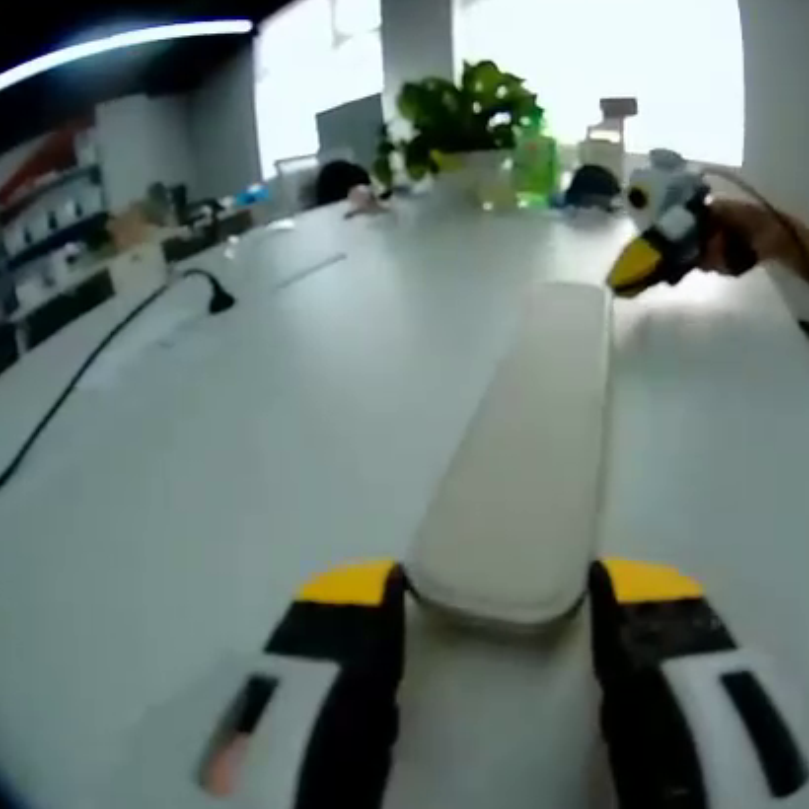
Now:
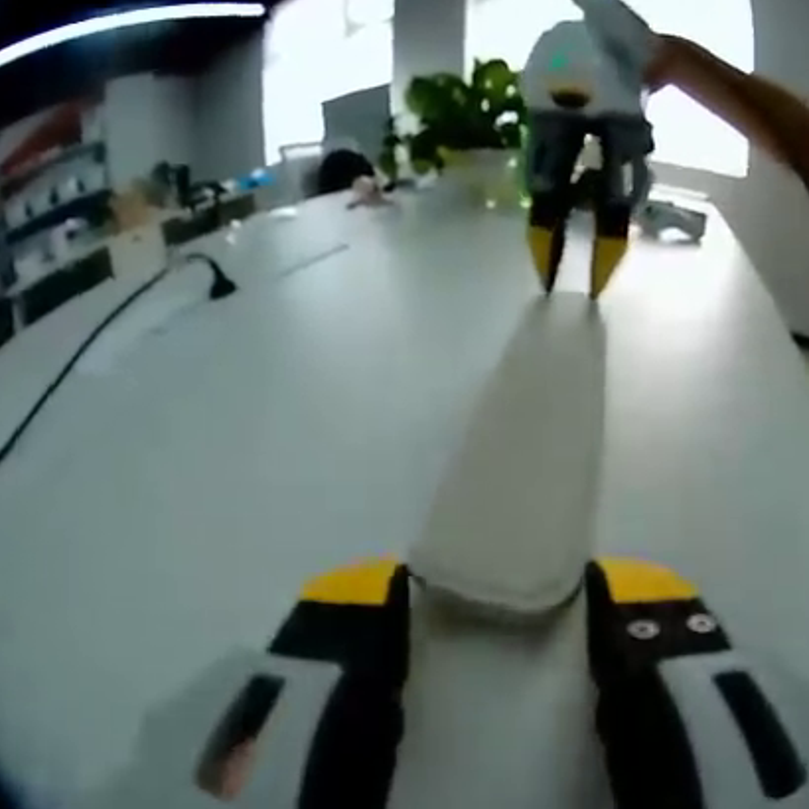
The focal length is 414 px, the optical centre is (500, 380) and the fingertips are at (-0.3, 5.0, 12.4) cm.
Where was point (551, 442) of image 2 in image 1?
[554, 438]
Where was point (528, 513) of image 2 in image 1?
[530, 511]
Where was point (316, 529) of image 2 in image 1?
[314, 531]
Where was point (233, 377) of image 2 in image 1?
[232, 388]
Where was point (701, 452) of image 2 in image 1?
[710, 444]
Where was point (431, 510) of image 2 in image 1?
[428, 507]
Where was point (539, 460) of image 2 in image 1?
[541, 456]
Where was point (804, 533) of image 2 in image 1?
out of view
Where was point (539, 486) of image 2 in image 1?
[542, 483]
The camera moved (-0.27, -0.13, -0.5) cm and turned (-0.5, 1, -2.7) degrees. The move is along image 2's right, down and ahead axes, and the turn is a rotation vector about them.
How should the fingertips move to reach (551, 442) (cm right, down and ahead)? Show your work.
Same point in image 1: (554, 438)
Lens distortion: small
With the camera's turn undone = (554, 438) rotated by (0.5, -1, 2.7) degrees = (544, 437)
Parallax in x = 544 − 551 = -7 px, too small to triangulate
Estimated depth ≈ 16.4 cm
Right of the camera = (x − centre x) × depth ÷ focal length = (551 − 500) × 16.4 ÷ 414 = 2.0 cm
Down from the camera = (y − centre y) × depth ÷ focal length = (442 − 380) × 16.4 ÷ 414 = 2.5 cm
From the fingertips = (right, down, depth) − fingertips = (2.0, 2.5, 16.4) − (-0.3, 5.0, 12.4) = (2.3, -2.5, 4.0) cm
Between the fingers? no
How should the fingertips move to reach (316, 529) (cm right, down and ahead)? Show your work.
Same point in image 1: (314, 531)
Lens distortion: too large to triangulate
Estimated depth ≈ 15.7 cm
Right of the camera ≈ -7.9 cm
Down from the camera ≈ 6.4 cm
From the fingertips = (right, down, depth) − fingertips = (-7.9, 6.4, 15.7) − (-0.3, 5.0, 12.4) = (-7.6, 1.4, 3.3) cm
Between the fingers? no
